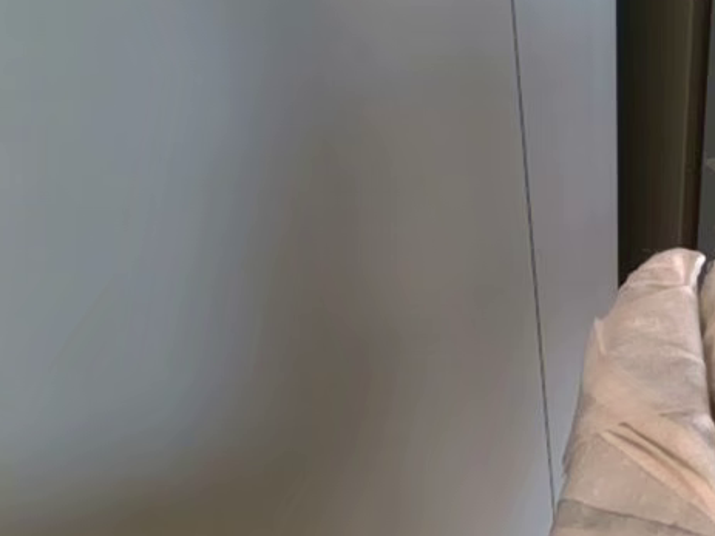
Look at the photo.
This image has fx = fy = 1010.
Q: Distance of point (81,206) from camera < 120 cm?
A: yes
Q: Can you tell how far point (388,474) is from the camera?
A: 71.1 cm
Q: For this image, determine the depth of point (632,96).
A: 64.7 cm
